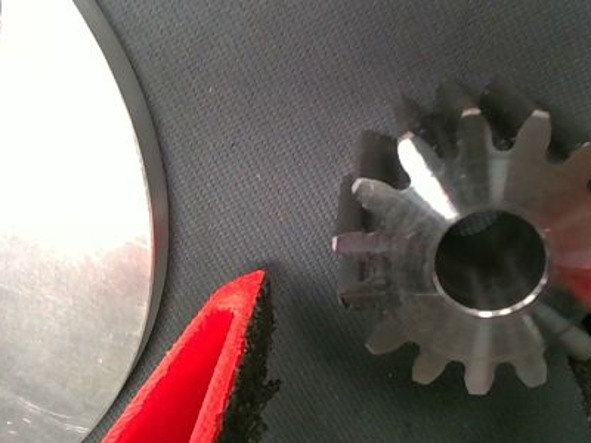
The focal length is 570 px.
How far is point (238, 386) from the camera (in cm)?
7.4
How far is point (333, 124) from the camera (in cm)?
9.5
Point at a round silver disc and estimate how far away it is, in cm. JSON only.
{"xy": [28, 179], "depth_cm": 9.1}
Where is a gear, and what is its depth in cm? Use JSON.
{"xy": [482, 260], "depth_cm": 8.7}
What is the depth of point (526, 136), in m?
0.07
